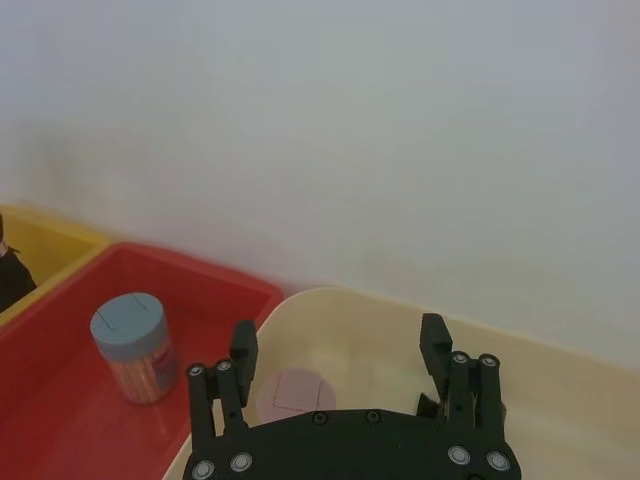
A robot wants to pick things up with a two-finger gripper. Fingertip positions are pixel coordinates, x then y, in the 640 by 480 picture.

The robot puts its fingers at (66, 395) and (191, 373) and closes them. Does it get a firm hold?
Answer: No

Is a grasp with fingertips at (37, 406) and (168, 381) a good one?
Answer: No

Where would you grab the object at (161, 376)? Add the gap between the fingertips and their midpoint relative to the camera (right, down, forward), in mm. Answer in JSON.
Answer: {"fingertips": [[85, 362], [181, 326]], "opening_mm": 71, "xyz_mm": [-143, 81, 304]}

